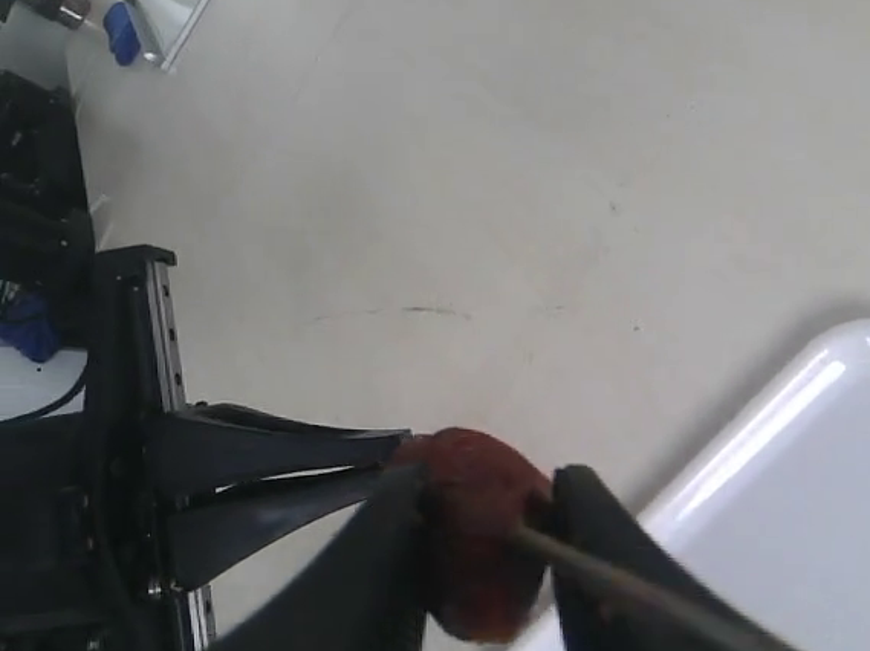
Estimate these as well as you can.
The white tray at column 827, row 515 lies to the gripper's right.
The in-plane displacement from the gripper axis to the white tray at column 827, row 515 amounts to 0.122 meters to the right and 0.090 meters down.
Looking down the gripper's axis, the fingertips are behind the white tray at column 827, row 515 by 0.126 meters.
